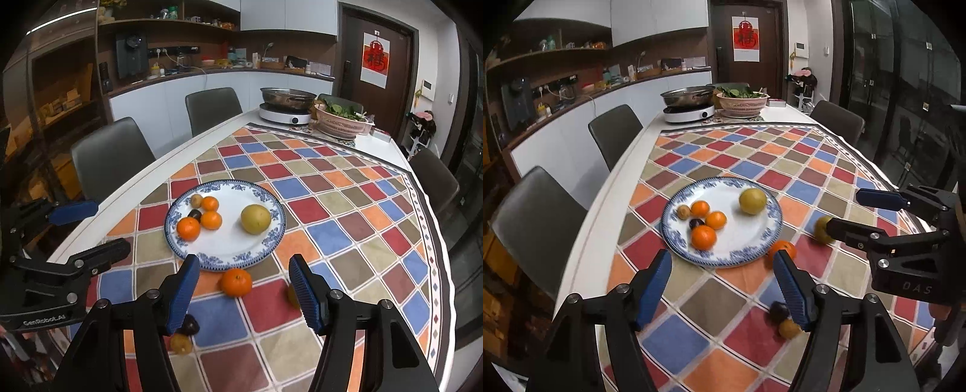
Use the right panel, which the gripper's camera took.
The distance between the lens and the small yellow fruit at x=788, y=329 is 6.7 inches.
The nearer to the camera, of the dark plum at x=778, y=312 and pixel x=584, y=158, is the dark plum at x=778, y=312.
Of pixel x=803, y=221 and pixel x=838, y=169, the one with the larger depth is pixel x=838, y=169.
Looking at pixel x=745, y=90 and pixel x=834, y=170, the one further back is pixel x=745, y=90.
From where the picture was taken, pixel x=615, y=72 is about 58.9 inches away.
